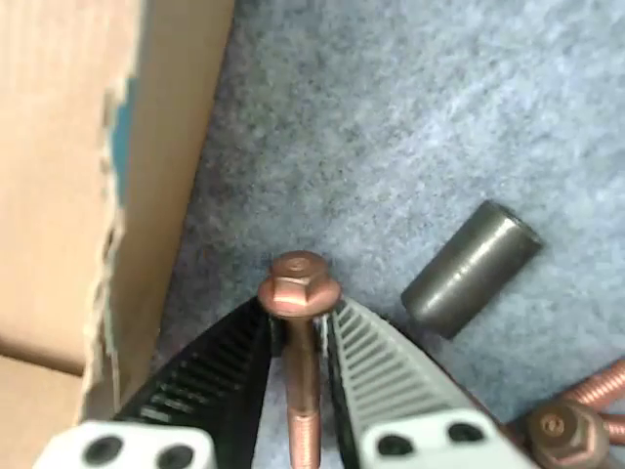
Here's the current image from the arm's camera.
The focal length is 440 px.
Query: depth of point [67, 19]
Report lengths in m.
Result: about 0.100 meters
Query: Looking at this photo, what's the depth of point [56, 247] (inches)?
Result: about 4.8 inches
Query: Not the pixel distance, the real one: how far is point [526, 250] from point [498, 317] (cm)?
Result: about 3.2 centimeters
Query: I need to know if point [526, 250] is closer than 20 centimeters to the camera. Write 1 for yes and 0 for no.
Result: 1
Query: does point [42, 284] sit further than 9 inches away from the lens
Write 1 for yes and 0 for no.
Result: 0
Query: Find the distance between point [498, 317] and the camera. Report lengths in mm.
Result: about 126 millimeters
